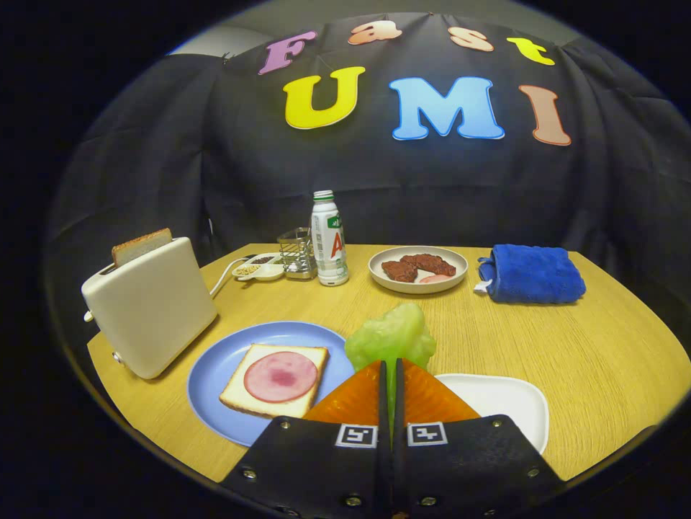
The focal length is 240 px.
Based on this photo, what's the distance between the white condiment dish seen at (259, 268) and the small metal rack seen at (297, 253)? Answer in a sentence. The distance from the white condiment dish seen at (259, 268) to the small metal rack seen at (297, 253) is 13.3cm.
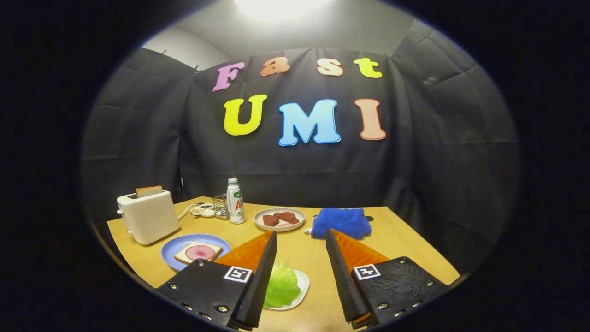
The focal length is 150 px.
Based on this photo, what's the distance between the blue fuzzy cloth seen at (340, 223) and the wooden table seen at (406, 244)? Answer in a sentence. The distance from the blue fuzzy cloth seen at (340, 223) to the wooden table seen at (406, 244) is 23.5cm.
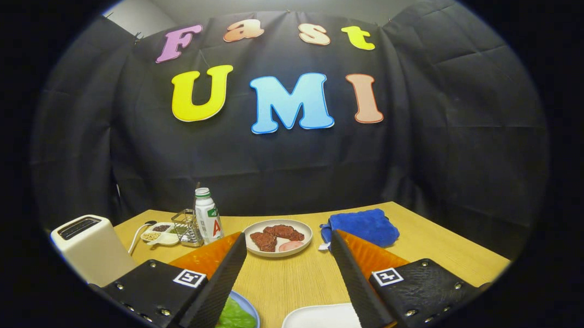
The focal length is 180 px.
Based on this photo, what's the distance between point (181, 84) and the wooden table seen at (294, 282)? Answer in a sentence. The distance from point (181, 84) to the wooden table seen at (294, 282) is 98.6cm.
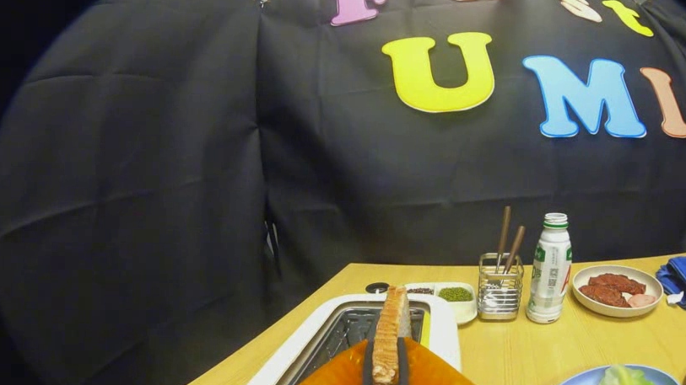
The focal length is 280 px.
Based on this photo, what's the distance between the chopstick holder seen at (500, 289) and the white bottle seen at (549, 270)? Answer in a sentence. The distance from the chopstick holder seen at (500, 289) to the white bottle seen at (549, 270) is 10.1cm.
